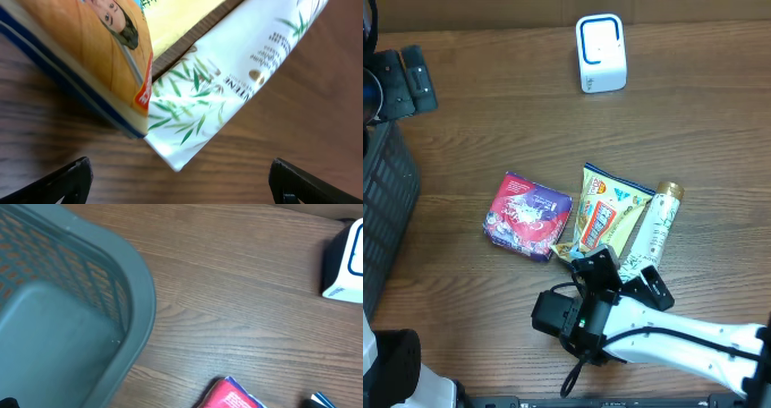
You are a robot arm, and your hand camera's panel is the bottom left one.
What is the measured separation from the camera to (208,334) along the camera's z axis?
48.6 cm

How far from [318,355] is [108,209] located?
0.49 meters

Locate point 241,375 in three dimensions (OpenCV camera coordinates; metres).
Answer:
(0.103, 0.122, 0.472)

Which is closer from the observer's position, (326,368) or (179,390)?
(179,390)

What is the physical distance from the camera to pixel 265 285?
1.700 feet

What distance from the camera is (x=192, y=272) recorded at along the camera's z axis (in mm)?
514

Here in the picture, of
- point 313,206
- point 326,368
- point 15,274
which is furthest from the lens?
point 313,206

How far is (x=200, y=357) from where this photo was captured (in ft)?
1.55

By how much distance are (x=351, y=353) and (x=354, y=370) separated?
29 mm

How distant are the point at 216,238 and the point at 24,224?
1.202 feet

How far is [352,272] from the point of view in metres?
0.47

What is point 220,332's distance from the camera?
488 millimetres

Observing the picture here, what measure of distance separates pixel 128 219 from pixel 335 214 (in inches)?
16.02

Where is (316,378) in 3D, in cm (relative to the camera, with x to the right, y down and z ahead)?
(23.3, 12.9, 48.0)

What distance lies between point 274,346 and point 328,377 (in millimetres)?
104

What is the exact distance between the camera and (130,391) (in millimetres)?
449

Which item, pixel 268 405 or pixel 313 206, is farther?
pixel 313 206

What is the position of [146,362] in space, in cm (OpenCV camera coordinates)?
(-6.2, 10.2, 46.4)

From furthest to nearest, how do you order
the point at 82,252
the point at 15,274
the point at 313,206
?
the point at 313,206
the point at 15,274
the point at 82,252

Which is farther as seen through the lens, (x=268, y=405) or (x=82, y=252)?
(x=268, y=405)

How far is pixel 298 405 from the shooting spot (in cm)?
46.5

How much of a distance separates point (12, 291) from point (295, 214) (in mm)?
557

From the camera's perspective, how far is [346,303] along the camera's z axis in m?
0.52
